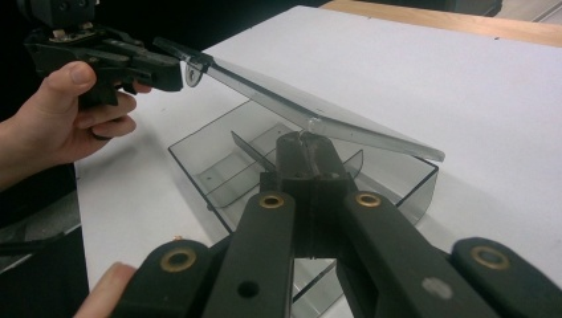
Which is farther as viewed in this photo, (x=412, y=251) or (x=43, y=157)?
(x=43, y=157)

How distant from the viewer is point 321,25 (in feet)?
1.657

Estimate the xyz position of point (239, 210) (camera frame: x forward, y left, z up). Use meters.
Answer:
(0.245, 0.035, -0.044)

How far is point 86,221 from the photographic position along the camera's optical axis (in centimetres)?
28.1

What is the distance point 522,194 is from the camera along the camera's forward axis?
0.198 metres

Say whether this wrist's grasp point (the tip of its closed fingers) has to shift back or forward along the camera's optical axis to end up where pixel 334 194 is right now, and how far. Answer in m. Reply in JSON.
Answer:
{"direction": "back", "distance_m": 0.032}

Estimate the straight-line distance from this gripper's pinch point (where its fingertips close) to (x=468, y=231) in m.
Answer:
0.144

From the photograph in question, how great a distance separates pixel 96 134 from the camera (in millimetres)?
295

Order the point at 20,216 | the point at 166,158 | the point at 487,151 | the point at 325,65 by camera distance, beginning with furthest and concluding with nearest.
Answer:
the point at 20,216 → the point at 325,65 → the point at 166,158 → the point at 487,151

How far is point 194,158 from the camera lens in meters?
0.278

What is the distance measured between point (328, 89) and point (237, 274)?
12.77 inches

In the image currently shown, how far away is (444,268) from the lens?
2.02 inches

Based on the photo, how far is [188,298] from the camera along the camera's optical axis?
0.048 metres

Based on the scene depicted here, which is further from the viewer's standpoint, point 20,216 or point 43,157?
point 20,216

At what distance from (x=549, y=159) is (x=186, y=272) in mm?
270

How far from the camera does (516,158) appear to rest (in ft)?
0.721

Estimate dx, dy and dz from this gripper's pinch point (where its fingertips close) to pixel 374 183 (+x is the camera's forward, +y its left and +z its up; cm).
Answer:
(12.1, -6.7, -1.3)

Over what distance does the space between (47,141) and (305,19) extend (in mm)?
462

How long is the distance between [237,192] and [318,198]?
183mm

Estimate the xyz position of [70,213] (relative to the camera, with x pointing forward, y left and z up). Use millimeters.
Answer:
(1231, 902, -238)

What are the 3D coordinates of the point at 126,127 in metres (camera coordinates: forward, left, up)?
(0.310, 0.166, 0.034)

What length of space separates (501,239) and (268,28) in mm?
507

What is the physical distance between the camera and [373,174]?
24.0 centimetres

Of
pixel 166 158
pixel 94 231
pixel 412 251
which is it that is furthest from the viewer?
pixel 166 158

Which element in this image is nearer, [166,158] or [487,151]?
[487,151]

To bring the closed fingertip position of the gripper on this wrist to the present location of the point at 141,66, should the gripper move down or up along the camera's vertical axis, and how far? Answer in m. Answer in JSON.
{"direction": "up", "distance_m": 0.082}

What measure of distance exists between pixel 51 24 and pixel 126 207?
0.172m
